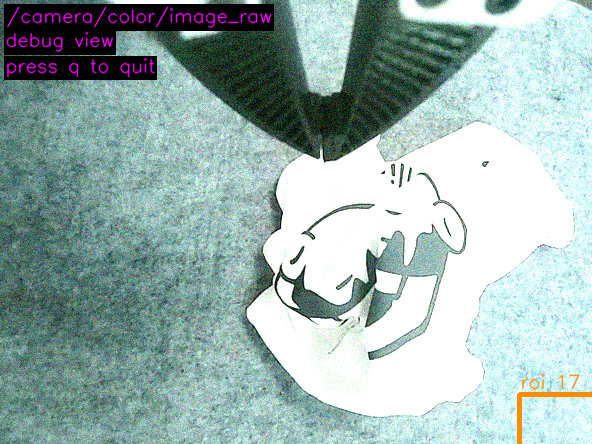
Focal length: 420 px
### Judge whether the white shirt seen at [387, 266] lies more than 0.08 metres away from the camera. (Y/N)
Y

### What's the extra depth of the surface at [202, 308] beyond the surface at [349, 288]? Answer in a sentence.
The camera's distance to the surface at [202, 308] is greater than its distance to the surface at [349, 288] by 0.060 metres.

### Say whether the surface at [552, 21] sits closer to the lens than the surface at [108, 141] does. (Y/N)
N

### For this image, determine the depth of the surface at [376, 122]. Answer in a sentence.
From where the picture was taken, the surface at [376, 122] is about 0.112 metres away.

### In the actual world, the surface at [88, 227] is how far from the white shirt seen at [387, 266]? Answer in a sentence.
Going straight from the surface at [88, 227] to the white shirt seen at [387, 266] covers 0.171 metres.

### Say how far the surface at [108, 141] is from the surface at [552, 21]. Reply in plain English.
Straight-line distance, the surface at [108, 141] to the surface at [552, 21]: 0.322 metres.

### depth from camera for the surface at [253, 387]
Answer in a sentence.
The surface at [253, 387] has a depth from the camera of 0.247 metres.

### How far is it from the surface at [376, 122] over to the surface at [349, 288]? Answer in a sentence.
The segment joining the surface at [376, 122] and the surface at [349, 288] has a length of 0.093 metres.

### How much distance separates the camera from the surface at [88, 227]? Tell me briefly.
The surface at [88, 227] sits 0.240 metres from the camera.

